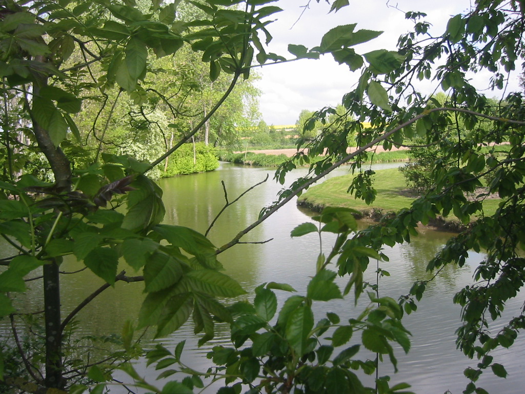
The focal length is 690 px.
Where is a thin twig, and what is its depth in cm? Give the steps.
Location: (201, 121)
Opposite edges: (152, 167), (239, 72)
Apparent size = sqrt((239 - 152)^2 + (167 - 72)^2) = 129 px
True size: about 45.2 cm
Depth = focal length * true size / apparent size = 690 * 45.2 / 129 = 241.8 cm
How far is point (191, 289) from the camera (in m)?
2.22
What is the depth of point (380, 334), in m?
2.22
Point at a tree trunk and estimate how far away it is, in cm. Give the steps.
Location: (53, 326)
Opposite edges: (51, 262), (54, 387)
Apparent size = sqrt((54 - 51)^2 + (387 - 262)^2) = 125 px
True size: about 46.2 cm
Depth = focal length * true size / apparent size = 690 * 46.2 / 125 = 255.0 cm
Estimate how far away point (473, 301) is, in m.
3.03
